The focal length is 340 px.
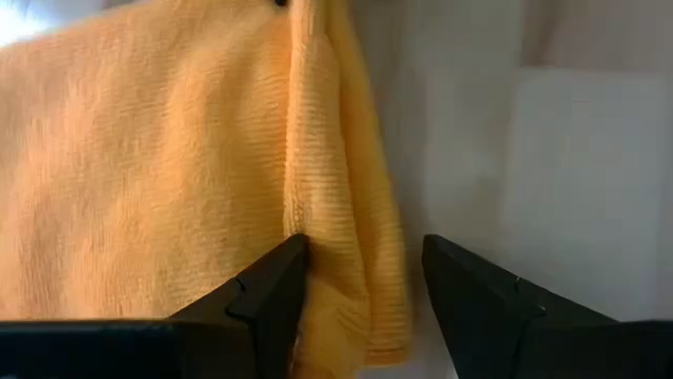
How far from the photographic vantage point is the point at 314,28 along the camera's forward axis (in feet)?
0.359

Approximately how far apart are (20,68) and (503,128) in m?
0.182

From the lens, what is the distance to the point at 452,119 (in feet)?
0.362

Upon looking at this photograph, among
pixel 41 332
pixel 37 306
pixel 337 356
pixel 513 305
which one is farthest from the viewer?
pixel 37 306

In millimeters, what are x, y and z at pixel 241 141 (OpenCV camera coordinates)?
(-33, -17, 114)

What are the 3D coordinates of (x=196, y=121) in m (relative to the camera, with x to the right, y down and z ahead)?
(-0.048, -0.024, 0.115)

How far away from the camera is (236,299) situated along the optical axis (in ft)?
0.210

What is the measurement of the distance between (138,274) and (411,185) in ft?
0.314

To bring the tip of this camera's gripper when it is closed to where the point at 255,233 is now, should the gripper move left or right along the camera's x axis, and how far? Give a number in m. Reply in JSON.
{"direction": "left", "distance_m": 0.037}

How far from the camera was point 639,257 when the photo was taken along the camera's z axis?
0.097 meters

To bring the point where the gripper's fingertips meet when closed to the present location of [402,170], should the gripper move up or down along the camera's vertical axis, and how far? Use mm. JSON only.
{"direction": "up", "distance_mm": 26}

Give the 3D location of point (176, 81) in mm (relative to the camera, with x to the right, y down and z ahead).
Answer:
(-59, -40, 123)

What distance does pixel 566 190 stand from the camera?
102 millimetres

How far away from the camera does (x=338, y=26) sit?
114mm

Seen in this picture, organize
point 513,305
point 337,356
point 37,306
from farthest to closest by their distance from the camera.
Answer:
point 37,306 > point 337,356 > point 513,305

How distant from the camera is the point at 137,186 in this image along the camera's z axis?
0.395 feet

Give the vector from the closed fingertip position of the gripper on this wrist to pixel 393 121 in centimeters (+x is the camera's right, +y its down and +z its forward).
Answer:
(0.8, -4.3, 0.4)

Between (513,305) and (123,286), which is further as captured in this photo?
(123,286)

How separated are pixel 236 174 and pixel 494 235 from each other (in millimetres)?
84

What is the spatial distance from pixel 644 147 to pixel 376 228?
0.083 metres

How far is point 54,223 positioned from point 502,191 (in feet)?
0.519

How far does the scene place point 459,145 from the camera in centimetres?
10.9

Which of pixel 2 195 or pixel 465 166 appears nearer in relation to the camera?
pixel 465 166

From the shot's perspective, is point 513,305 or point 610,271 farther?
point 610,271

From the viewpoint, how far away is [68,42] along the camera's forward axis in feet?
0.434

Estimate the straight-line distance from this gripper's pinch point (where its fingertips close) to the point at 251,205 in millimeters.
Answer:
41

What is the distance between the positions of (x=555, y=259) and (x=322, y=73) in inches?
3.59
